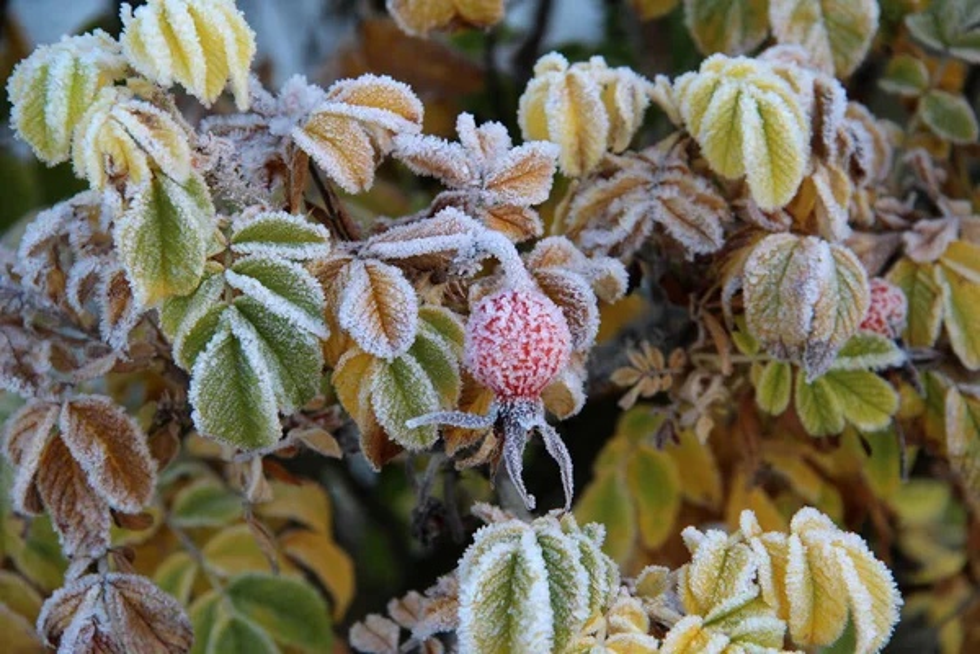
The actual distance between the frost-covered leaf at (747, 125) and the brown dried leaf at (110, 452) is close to 6 inches.
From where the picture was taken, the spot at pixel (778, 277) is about 15 inches away.
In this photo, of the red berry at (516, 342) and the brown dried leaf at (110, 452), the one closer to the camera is the red berry.
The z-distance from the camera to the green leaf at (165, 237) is 13 inches.
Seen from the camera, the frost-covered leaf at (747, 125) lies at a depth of 14 inches.
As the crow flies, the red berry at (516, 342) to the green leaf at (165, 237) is 3 inches.
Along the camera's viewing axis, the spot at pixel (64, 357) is 15 inches out.
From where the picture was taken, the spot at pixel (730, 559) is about 13 inches away.
